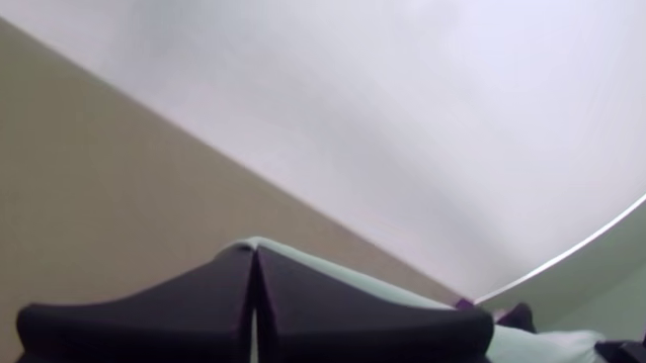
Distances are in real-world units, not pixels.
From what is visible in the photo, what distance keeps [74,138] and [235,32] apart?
0.26 m

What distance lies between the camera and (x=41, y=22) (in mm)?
367

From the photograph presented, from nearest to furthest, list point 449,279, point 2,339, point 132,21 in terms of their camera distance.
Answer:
1. point 2,339
2. point 132,21
3. point 449,279

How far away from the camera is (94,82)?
32.9 centimetres

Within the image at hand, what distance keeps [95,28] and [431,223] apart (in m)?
0.77

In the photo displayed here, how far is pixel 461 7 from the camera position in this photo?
0.43m

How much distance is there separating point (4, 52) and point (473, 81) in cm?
65.5

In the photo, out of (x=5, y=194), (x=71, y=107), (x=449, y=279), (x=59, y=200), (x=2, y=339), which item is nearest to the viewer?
(x=2, y=339)

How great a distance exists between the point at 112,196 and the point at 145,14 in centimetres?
28.0

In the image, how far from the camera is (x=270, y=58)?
47.4 cm

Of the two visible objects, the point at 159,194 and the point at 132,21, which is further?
the point at 132,21

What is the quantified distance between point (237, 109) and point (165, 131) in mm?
169

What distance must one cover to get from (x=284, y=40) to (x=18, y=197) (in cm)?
38.3

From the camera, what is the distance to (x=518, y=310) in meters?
0.63

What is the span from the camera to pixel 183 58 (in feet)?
1.50

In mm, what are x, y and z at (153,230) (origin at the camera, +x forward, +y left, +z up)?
(303, 160, -48)

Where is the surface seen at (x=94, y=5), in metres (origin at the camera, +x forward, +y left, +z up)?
(0.374, 0.315, 0.255)

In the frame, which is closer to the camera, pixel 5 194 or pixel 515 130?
pixel 5 194

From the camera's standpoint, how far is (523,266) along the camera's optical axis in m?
1.03

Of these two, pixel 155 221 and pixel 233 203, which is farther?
pixel 233 203

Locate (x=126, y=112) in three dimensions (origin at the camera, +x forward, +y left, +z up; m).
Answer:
(0.346, 0.221, 0.078)

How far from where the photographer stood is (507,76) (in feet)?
1.69

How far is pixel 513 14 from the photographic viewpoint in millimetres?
433
